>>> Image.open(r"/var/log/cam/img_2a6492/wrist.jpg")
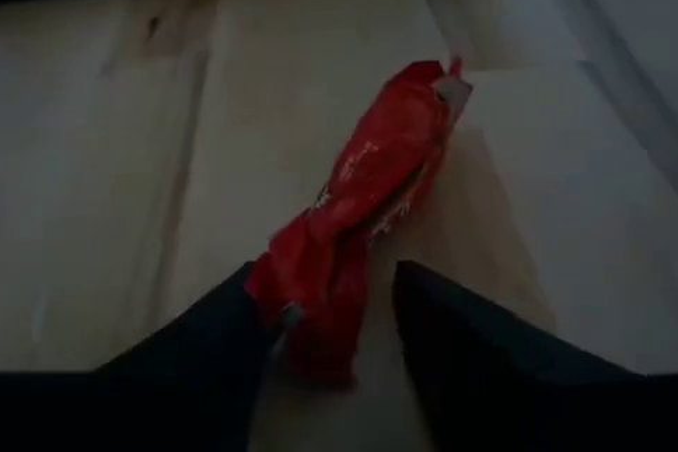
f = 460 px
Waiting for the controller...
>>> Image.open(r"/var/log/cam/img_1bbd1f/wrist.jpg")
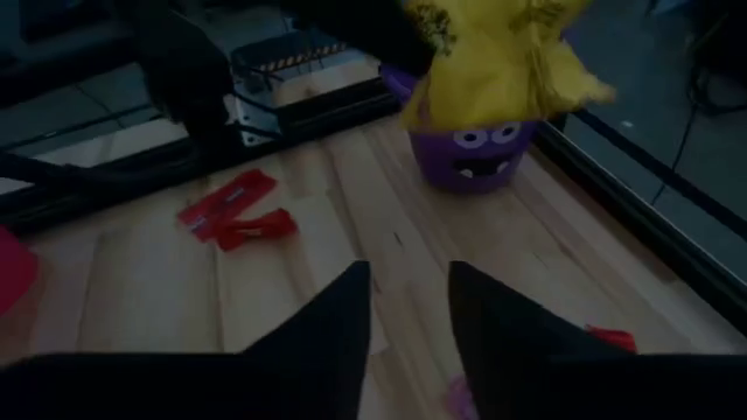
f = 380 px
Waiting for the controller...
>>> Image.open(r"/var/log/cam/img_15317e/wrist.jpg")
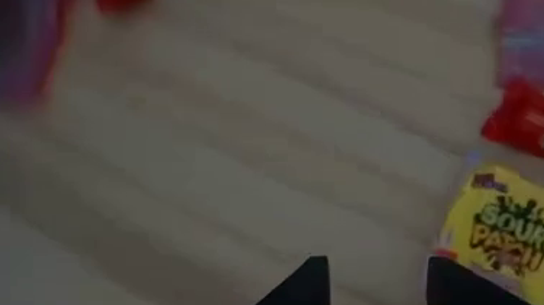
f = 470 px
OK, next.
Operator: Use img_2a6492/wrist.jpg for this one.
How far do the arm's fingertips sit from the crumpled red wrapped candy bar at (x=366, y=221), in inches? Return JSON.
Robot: {"estimate_in": 0.9}
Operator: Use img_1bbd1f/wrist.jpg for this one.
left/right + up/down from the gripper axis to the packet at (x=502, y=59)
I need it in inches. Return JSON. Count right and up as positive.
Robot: {"right_in": 1.3, "up_in": 2.4}
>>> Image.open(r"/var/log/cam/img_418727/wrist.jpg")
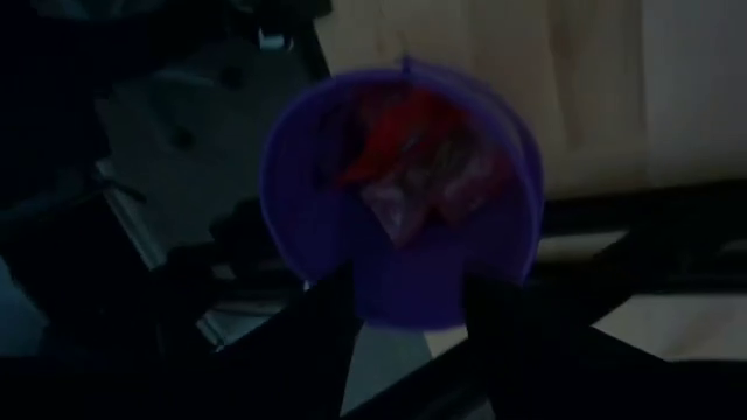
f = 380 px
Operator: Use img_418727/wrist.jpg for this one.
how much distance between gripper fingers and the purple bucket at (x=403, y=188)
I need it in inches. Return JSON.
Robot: {"estimate_in": 6.1}
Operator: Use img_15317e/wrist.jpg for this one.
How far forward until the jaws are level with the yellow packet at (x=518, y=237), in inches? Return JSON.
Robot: {"estimate_in": 4.5}
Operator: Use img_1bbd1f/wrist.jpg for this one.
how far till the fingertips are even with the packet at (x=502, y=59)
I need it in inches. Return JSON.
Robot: {"estimate_in": 1.9}
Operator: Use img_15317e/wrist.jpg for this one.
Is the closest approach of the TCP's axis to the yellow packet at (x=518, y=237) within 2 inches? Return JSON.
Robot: {"estimate": false}
